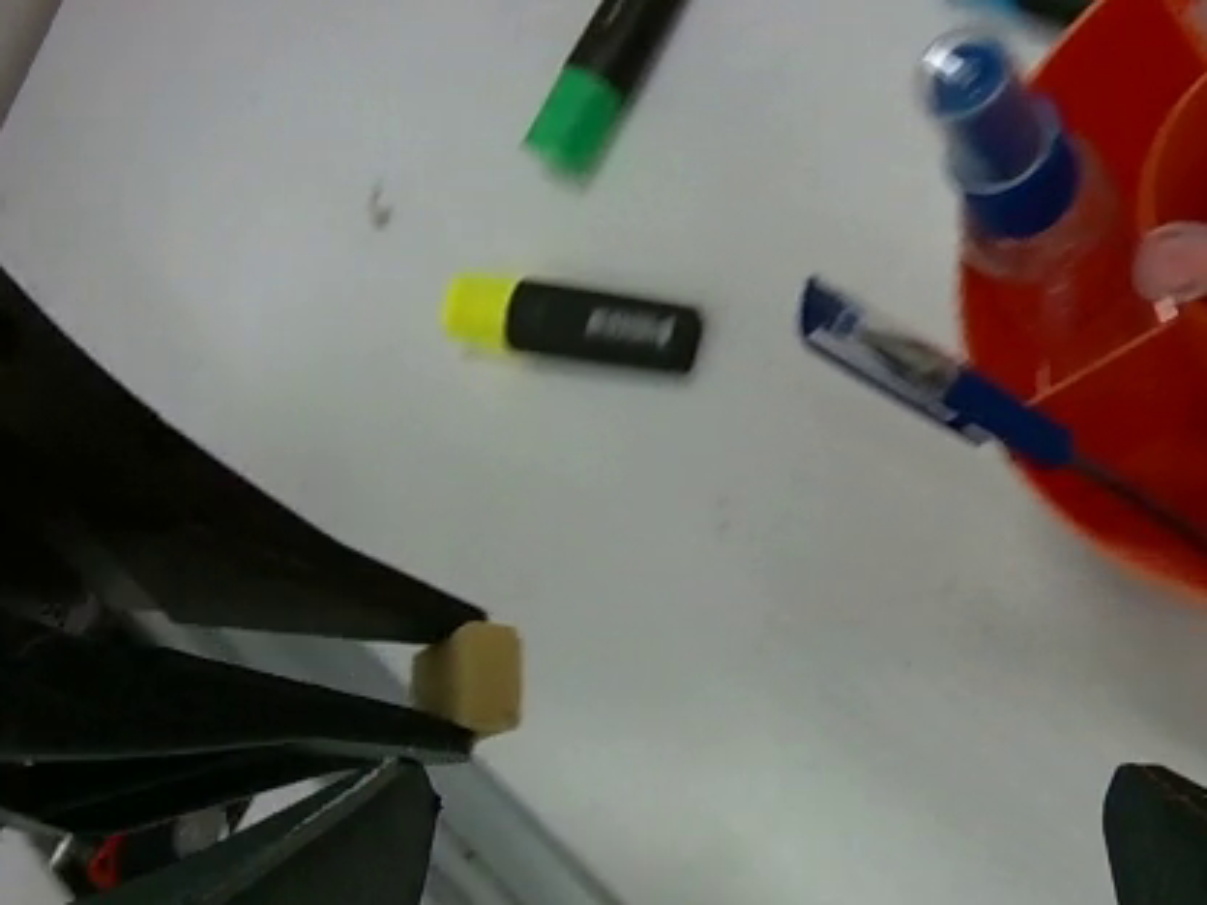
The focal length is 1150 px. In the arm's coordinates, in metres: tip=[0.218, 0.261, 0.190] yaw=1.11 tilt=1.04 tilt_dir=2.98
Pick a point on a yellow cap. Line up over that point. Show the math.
Yellow cap: pixel (477, 300)
Going straight down, the gripper lands at: (1083, 766)
Error right in the image ≈ -0.205 m
Error up in the image ≈ 0.168 m
Image right, in the arm's axes = (cos(yaw), sin(yaw)) = (cos(1.11), sin(1.11)) = (0.445, 0.896)
Image up, in the arm's axes = (-sin(yaw), cos(yaw)) = (-0.896, 0.445)
Move = error right * image right + error up * image up = -0.205 * (0.445, 0.896) + 0.168 * (-0.896, 0.445) = (-0.242, -0.109) m
Goal = tip + move = (0.218, 0.261) + (-0.242, -0.109) = (-0.024, 0.152) m
Length of the move = sqrt((-0.242)^2 + (-0.109)^2) = 0.265 m
Lined up before the move (within 0.02 m)? 0.265 >= 0.02, so no
